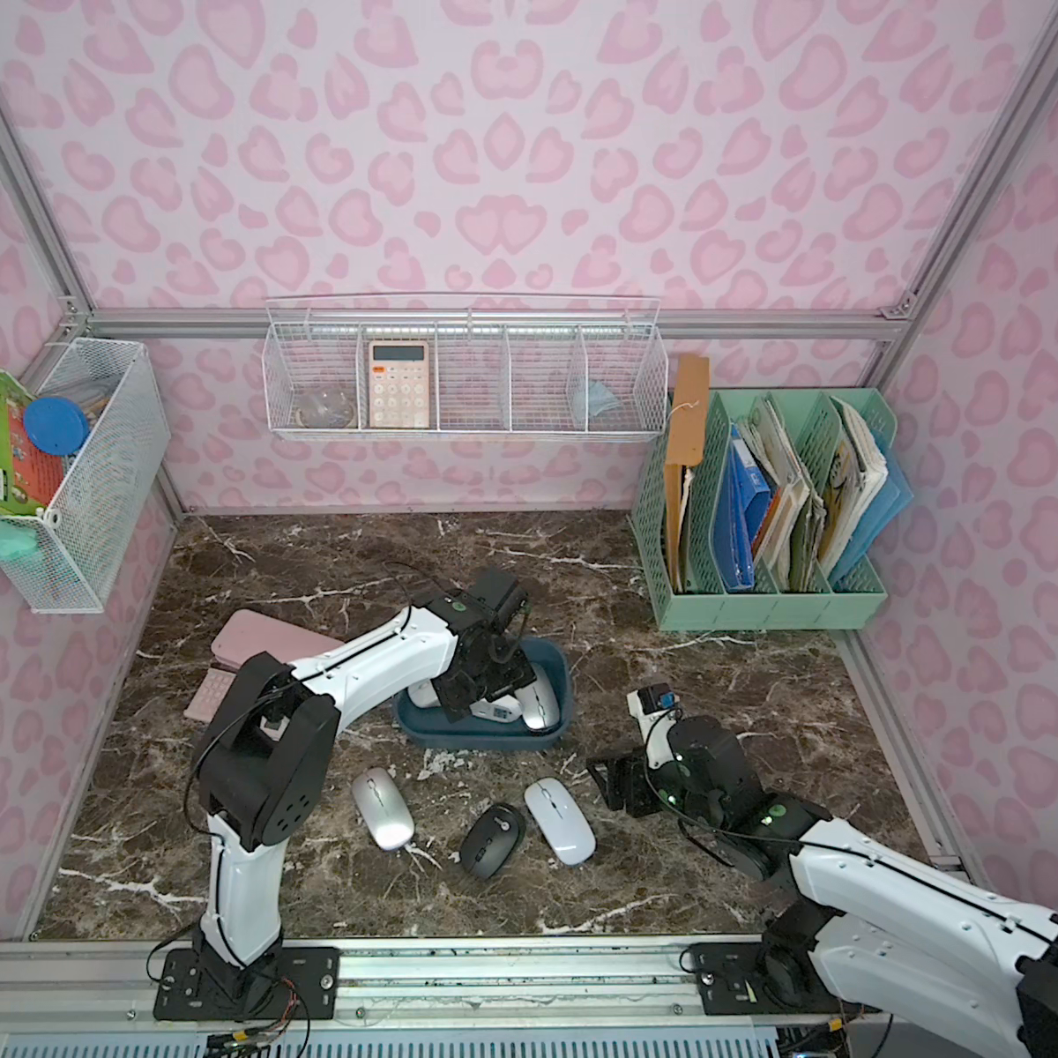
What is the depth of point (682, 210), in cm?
87.6
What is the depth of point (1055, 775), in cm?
77.0
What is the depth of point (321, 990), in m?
0.739
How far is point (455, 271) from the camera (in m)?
0.937
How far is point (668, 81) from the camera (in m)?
0.770
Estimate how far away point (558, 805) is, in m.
0.858
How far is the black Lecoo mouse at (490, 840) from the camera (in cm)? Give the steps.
Edge pixels: (471, 874), (509, 805)
Actual size ≈ 9.4 cm
Size in pixels = √((509 − 471)² + (874 − 805)²) = 79 px
Focal length ≈ 660 px
Depth = focal length × actual size / size in pixels = 660 × 9.4 / 79 = 78.5 cm
